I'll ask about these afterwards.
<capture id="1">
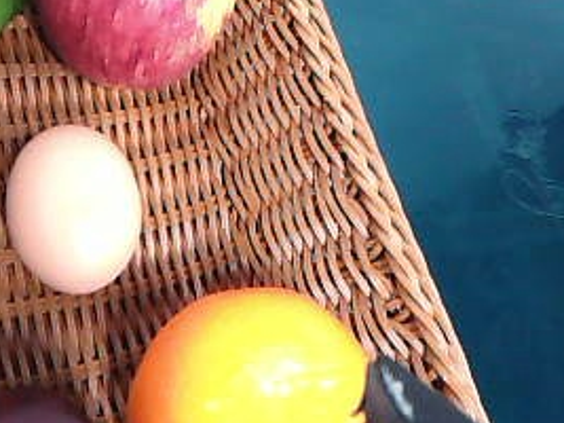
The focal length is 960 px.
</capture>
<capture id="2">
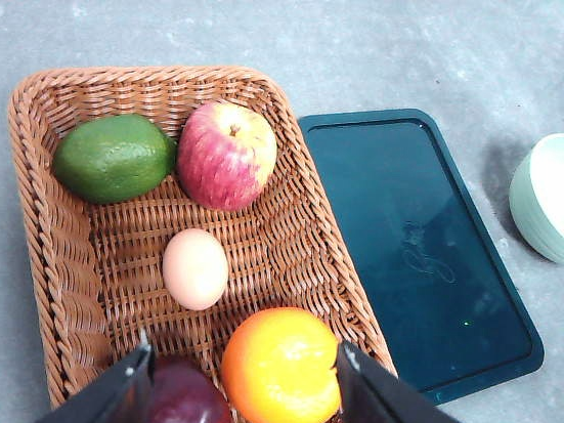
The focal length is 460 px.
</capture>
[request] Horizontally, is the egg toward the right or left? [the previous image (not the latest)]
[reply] left
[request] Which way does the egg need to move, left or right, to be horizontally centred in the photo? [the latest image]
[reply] right
